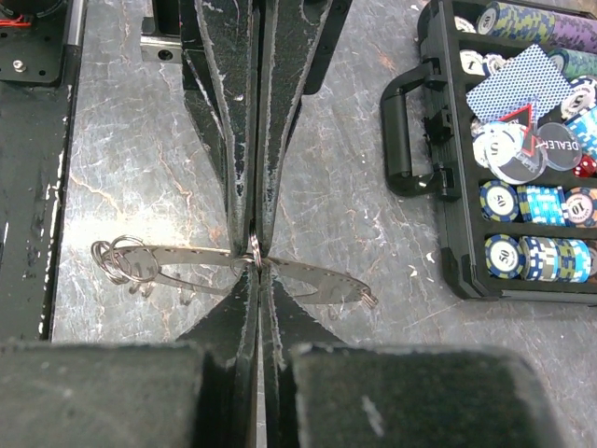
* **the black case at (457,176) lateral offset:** Right by 18 centimetres
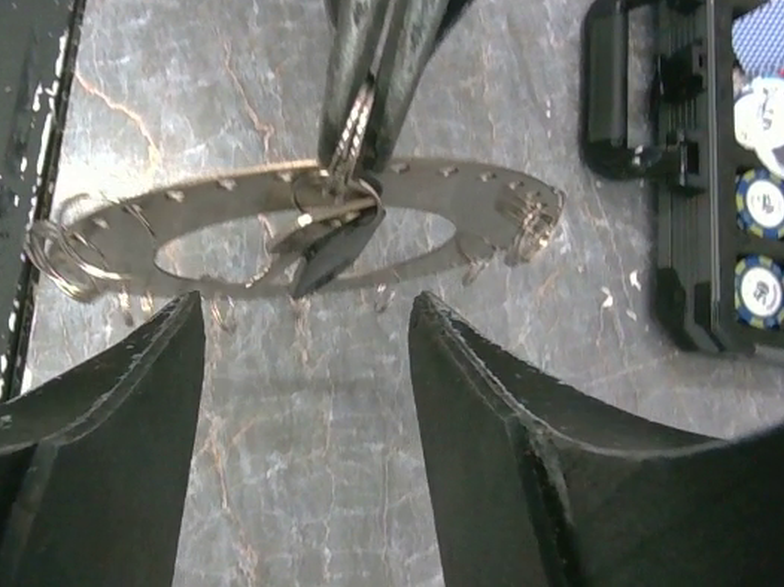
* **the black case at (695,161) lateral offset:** Right by 22 centimetres
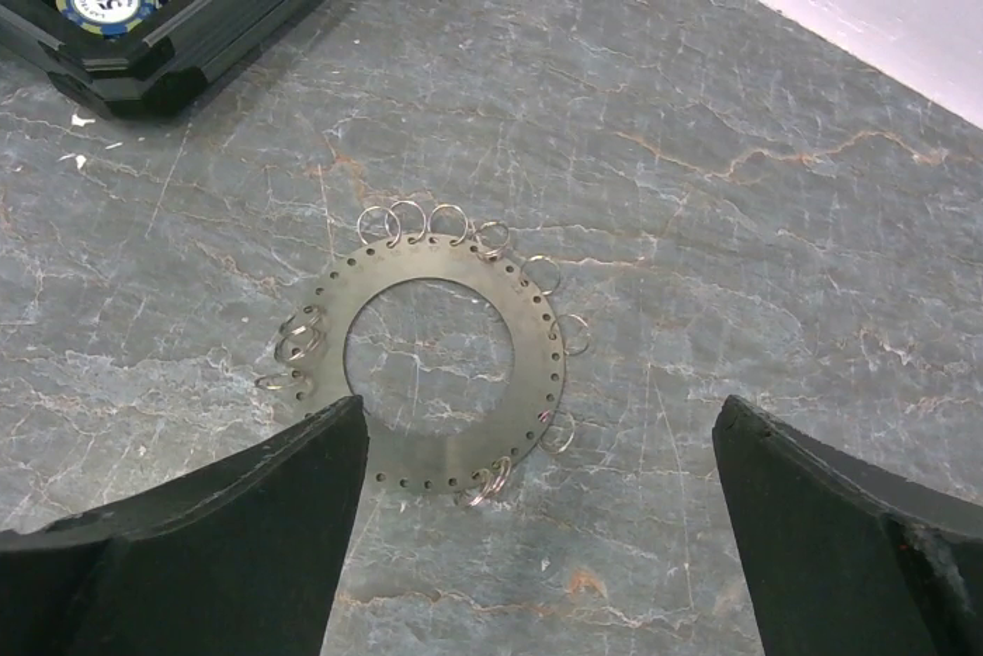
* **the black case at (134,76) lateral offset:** Left by 19 centimetres
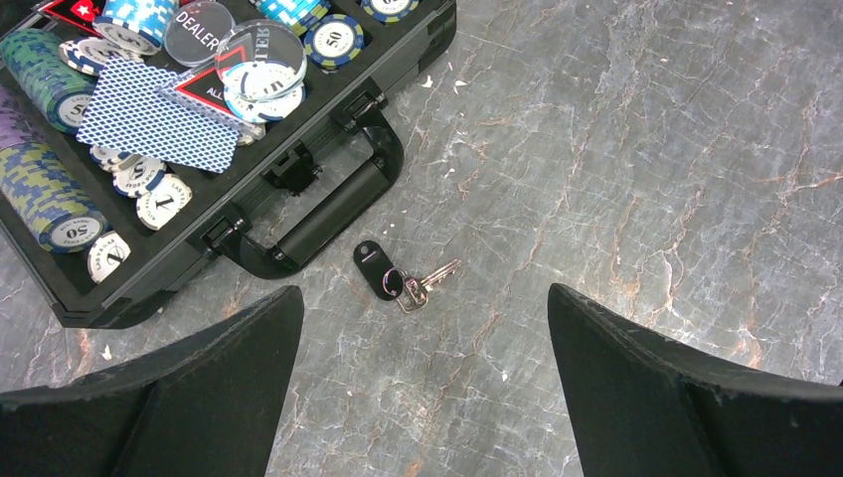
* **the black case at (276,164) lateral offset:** Left by 9 centimetres
